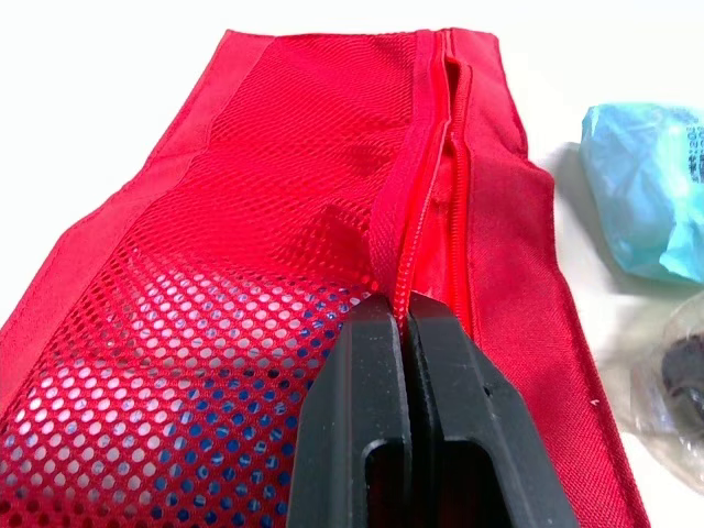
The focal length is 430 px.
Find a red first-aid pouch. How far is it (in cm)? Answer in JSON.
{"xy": [328, 171], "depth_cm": 15.1}
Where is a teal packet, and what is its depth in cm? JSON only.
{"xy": [641, 151], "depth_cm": 16.0}
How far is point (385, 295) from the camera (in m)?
0.087
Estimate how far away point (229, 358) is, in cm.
10.3
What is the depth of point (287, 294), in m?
0.113
